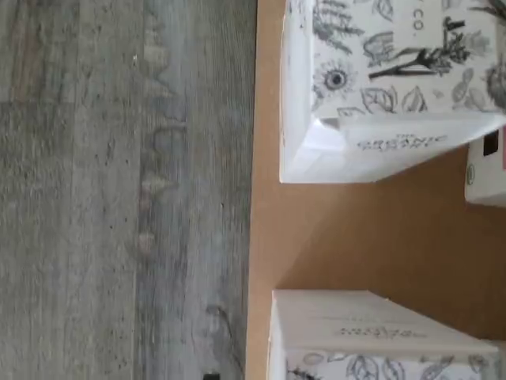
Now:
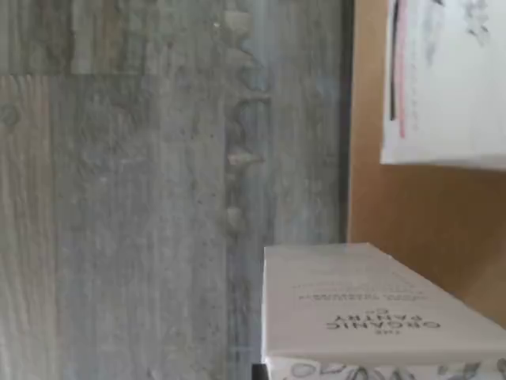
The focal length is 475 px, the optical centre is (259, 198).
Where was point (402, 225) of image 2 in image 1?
[302, 240]
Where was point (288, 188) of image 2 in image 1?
[202, 214]
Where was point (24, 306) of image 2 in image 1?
out of view
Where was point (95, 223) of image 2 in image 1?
[0, 249]
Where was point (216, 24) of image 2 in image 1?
[135, 57]
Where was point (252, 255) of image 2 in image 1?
[164, 282]
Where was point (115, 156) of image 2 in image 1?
[26, 180]
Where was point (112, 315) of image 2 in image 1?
[12, 347]
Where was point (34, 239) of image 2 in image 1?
out of view
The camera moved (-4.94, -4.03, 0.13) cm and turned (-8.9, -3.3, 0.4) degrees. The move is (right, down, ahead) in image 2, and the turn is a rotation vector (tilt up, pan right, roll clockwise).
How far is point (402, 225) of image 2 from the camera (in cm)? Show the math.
In image 1: (302, 240)
Lens distortion: small
With the camera's turn undone = (302, 240) rotated by (8.9, 3.3, -0.4) degrees = (330, 166)
Parallax in x = 330 - 402 = -72 px
Pixels from centre = 330 - 259 = 71 px
Depth = (focal length · move right - pixels from centre · move ahead) / parallax = (475 · (-4.94) - 71 · 0.13) / (-72) = (-2346.5 - 9.23) / (-72) = -2355.73 / (-72) = 32.7 cm
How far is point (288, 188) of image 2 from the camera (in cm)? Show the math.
In image 1: (202, 214)
Lens distortion: small
With the camera's turn undone = (202, 214) rotated by (8.9, 3.3, -0.4) degrees = (229, 140)
Parallax in x = 229 - 288 = -59 px
Pixels from centre = 229 - 259 = -30 px
Depth = (focal length · move right - pixels from centre · move ahead) / parallax = (475 · (-4.94) - (-30) · 0.13) / (-59) = (-2346.5 - (-3.9)) / (-59) = -2342.6 / (-59) = 39.7 cm
